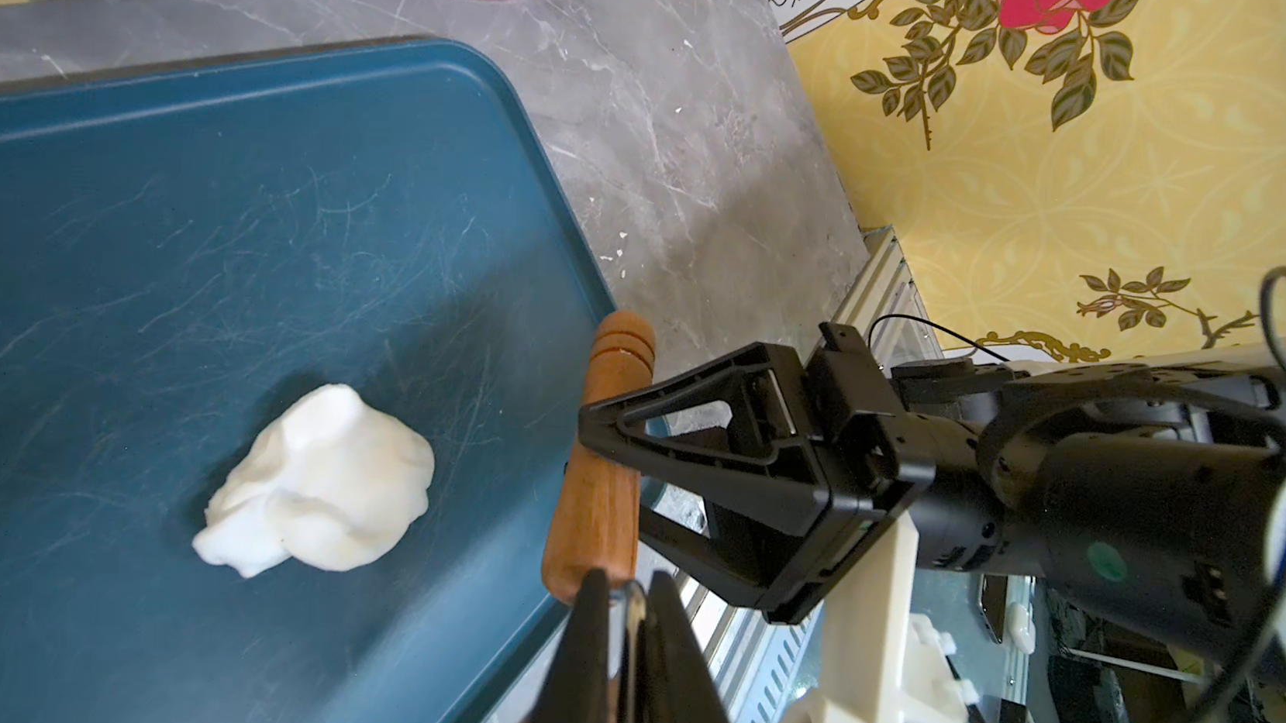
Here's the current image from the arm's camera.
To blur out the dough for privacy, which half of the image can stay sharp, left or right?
right
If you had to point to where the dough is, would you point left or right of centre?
left
